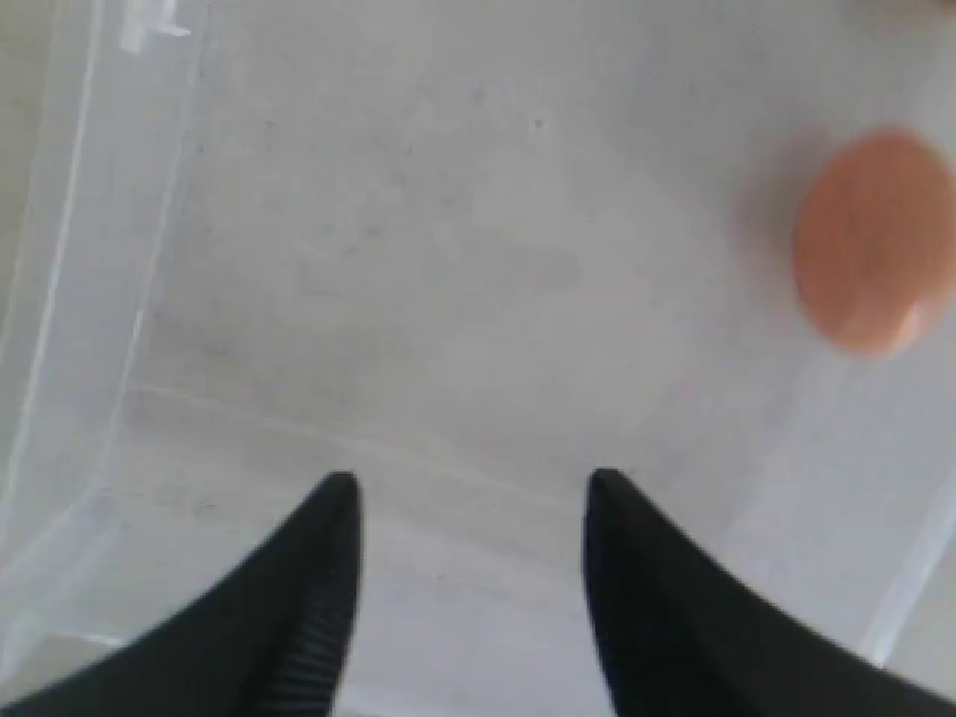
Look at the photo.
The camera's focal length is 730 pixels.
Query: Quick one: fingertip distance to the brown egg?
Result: ~14.0 centimeters
